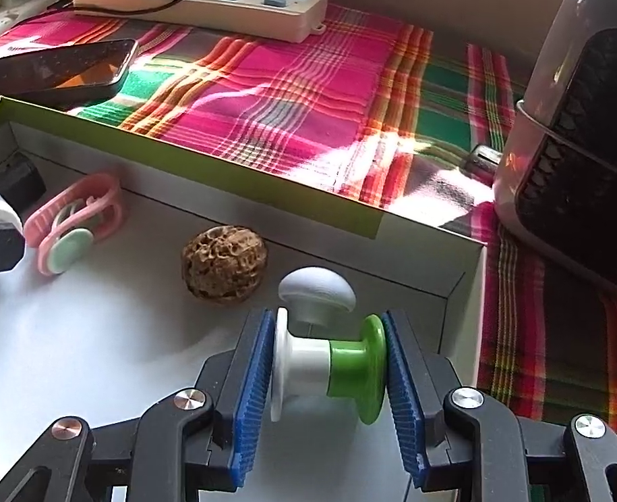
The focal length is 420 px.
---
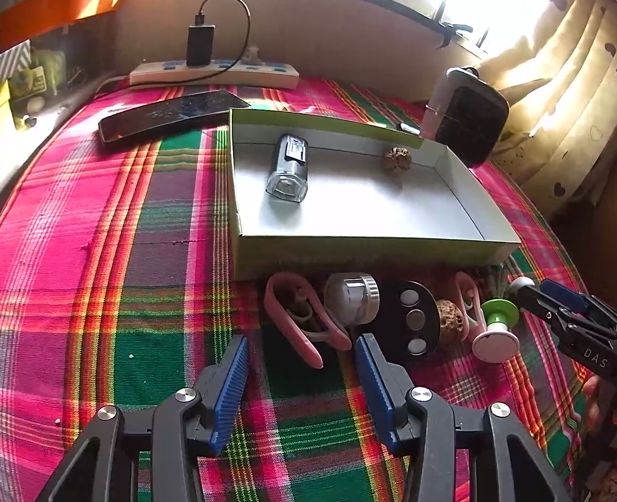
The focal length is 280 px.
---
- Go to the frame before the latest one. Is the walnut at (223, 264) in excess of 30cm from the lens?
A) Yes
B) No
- B
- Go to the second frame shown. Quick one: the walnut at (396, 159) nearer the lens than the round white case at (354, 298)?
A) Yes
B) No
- B
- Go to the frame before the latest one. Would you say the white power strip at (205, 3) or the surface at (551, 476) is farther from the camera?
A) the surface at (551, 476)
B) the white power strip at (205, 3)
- B
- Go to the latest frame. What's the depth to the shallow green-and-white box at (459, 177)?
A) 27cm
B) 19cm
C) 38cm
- A
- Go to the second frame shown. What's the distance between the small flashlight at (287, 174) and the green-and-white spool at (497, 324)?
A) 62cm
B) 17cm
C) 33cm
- B
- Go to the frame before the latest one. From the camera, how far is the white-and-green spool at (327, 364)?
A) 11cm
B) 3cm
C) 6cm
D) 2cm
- A
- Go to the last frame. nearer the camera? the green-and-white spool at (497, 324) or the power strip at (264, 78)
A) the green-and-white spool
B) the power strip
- A
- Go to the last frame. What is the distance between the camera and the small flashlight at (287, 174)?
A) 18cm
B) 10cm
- A
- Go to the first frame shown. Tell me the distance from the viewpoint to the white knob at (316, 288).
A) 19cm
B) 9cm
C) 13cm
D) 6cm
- C
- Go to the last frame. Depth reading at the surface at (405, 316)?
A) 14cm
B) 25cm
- A
